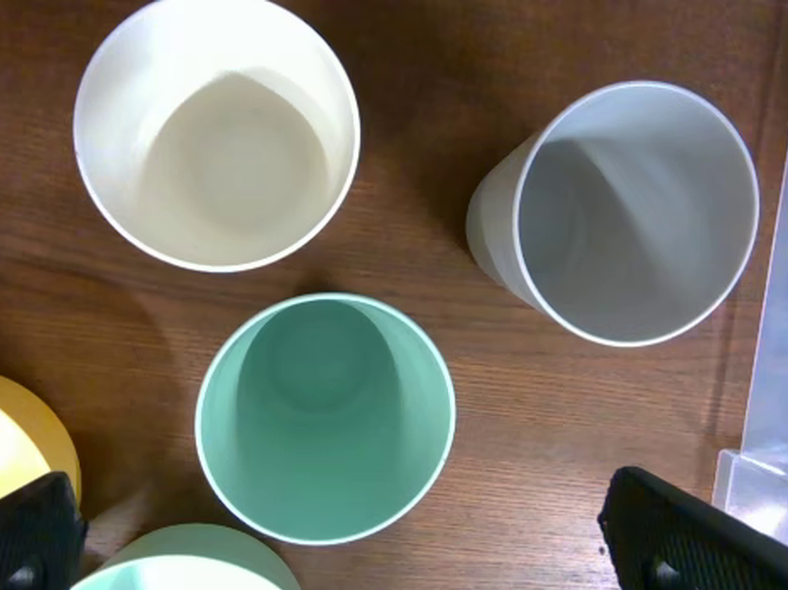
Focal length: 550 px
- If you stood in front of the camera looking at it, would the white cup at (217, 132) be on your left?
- No
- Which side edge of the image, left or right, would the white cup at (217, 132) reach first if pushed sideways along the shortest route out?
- Left
